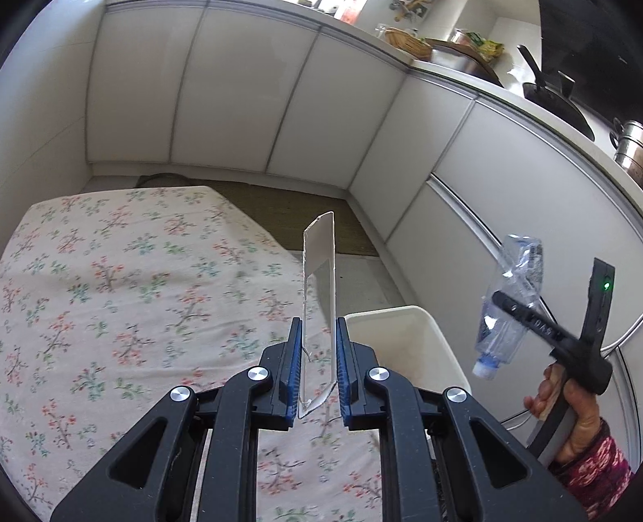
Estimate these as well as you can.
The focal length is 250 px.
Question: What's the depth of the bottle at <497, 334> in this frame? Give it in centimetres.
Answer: 22.9 centimetres.

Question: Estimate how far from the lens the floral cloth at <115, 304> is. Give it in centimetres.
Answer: 23.9 centimetres.

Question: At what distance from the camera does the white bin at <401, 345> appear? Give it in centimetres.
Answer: 49.1 centimetres.

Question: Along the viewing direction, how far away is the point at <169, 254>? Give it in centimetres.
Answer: 32.3 centimetres.

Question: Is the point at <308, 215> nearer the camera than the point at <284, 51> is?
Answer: No.

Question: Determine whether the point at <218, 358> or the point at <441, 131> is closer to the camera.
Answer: The point at <218, 358>.

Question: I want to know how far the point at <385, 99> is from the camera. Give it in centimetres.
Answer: 85.8 centimetres.

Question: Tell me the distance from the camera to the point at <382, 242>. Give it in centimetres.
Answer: 95.3 centimetres.

